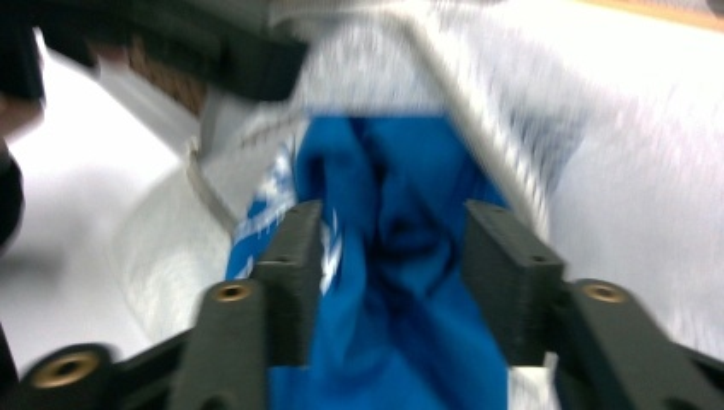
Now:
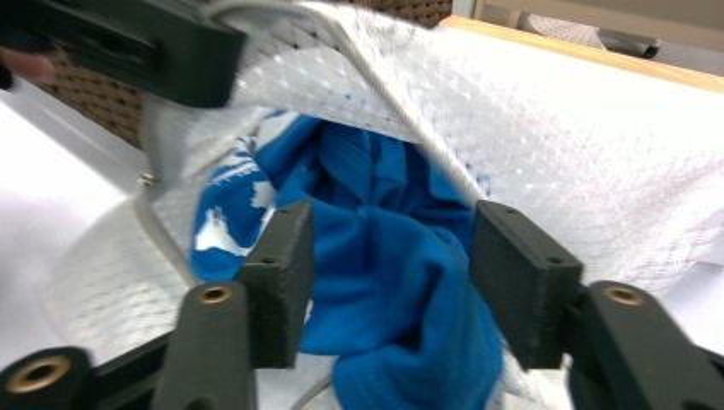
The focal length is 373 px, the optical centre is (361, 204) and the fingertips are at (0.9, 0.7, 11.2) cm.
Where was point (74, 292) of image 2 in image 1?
[133, 249]
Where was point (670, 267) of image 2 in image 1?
out of view
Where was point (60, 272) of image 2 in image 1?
[121, 230]
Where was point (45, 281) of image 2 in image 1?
[110, 236]
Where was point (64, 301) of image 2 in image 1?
[124, 256]
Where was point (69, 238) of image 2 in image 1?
[131, 197]
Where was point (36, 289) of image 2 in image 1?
[103, 244]
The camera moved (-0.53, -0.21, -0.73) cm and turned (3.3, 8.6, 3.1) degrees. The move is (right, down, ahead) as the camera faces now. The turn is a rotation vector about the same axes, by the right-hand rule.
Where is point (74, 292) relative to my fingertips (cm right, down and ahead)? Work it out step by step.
In image 1: (133, 249)
Lens distortion: small
Without the rotation = (133, 249) rotated by (-3.3, -8.6, -3.1) degrees = (49, 293)
Disparity in x = 49 - 74 = -25 px
Pixels from centre = 49 - 361 = -312 px
Depth = (focal length × move right - pixels from centre × move ahead) / disparity = (373 × (-0.53) - (-312) × (-0.73)) / (-25) = (-197.69 - 227.76) / (-25) = -425.45 / (-25) = 17.0 cm
Right of the camera ≈ -13.3 cm
Down from the camera ≈ 4.1 cm
Offset = (right, down, depth) - fingertips = (-13.3, 4.1, 17.0) - (0.9, 0.7, 11.2) = (-14.2, 3.4, 5.8) cm
Would the fingertips close on that exact spot? no
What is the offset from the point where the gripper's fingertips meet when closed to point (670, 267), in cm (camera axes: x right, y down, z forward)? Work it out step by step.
In image 1: out of view, so can't triangulate
Depth by eye ≈ 18.4 cm
Right of the camera ≈ 15.4 cm
Down from the camera ≈ 3.1 cm
Offset = (right, down, depth) - fingertips = (15.4, 3.1, 18.4) - (0.9, 0.7, 11.2) = (14.5, 2.4, 7.2) cm
Would the fingertips close on that exact spot? no
